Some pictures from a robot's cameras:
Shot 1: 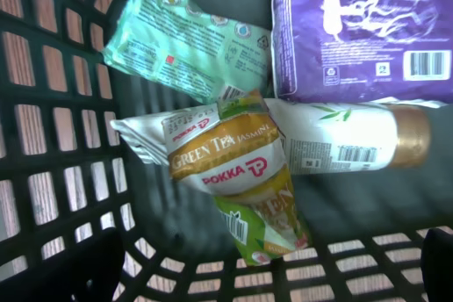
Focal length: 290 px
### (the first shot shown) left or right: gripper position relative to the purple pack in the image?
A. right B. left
B

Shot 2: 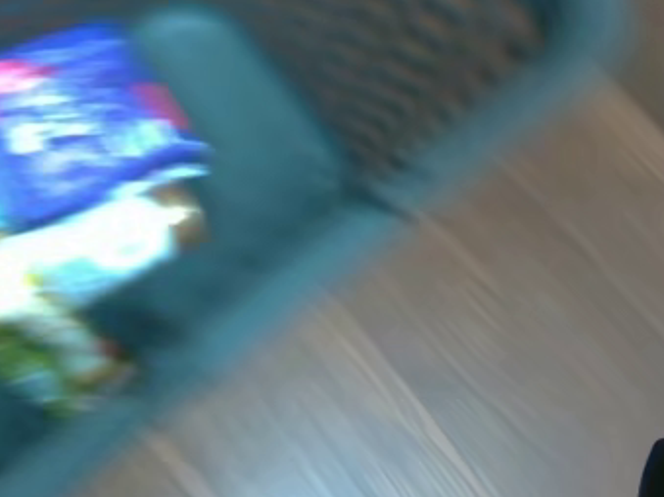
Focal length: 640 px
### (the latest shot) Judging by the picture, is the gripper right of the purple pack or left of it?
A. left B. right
B

